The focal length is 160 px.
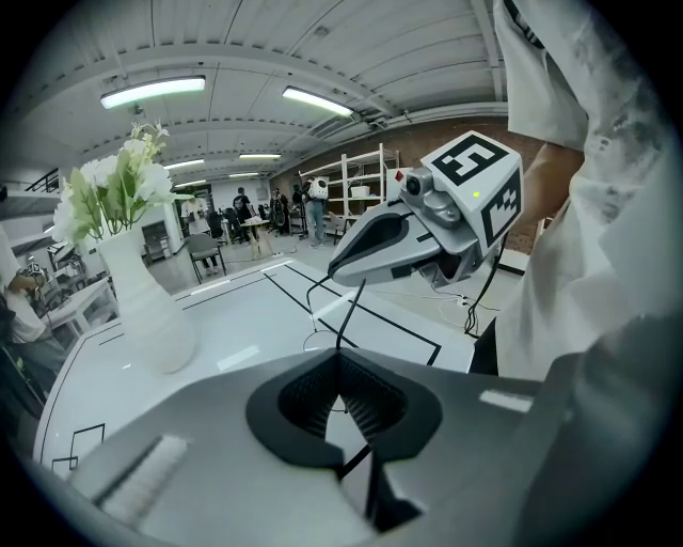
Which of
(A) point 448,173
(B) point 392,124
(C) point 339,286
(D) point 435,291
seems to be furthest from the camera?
(B) point 392,124

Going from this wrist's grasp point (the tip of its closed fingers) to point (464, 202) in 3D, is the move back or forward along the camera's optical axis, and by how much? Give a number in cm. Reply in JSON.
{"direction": "back", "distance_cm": 2.2}

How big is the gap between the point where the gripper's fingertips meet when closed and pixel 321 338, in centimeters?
14.4

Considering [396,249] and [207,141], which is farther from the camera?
[207,141]

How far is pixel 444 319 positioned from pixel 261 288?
1518 mm

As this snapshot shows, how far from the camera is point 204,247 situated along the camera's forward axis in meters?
2.034

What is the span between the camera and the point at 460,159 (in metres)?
0.099

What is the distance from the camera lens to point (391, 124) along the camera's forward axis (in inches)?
100.49

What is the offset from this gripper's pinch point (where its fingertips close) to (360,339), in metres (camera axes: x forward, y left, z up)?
(0.122, -0.029, -0.054)

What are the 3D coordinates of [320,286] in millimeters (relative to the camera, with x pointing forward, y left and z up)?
(383, 37, -43)

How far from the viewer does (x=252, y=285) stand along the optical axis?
15.88 inches

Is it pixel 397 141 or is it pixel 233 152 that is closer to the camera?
pixel 397 141

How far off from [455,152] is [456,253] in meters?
0.095

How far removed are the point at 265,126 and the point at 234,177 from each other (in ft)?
9.659

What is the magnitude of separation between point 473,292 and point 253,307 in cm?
219.6

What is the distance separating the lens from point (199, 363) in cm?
17.9

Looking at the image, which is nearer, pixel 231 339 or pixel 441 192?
pixel 441 192

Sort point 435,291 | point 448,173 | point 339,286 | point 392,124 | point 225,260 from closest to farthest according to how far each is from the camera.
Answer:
point 448,173 → point 339,286 → point 435,291 → point 392,124 → point 225,260

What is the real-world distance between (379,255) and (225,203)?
6713 millimetres

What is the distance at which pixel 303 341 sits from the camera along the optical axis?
23.3cm

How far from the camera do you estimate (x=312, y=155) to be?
470.4cm

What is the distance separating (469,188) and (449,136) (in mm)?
3678

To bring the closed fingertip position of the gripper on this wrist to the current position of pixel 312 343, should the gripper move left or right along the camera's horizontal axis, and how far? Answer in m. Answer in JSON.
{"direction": "left", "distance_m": 0.044}

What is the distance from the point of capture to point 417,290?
1.737 meters

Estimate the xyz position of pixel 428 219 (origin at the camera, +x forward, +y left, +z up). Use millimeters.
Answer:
(130, -84, 45)

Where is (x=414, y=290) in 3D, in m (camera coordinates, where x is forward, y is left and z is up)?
(1.743, -0.911, -0.246)

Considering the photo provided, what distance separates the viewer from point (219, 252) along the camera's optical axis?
2.313m
